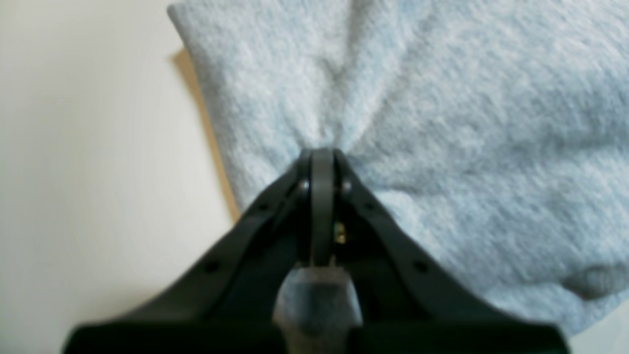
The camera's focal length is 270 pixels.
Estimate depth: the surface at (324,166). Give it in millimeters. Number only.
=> 105
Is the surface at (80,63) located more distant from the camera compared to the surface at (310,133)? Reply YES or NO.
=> YES
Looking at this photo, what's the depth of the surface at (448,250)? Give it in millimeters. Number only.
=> 119
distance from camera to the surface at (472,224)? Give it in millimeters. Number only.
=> 120
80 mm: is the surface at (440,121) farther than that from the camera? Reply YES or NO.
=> YES
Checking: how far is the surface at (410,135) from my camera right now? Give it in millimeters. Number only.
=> 123
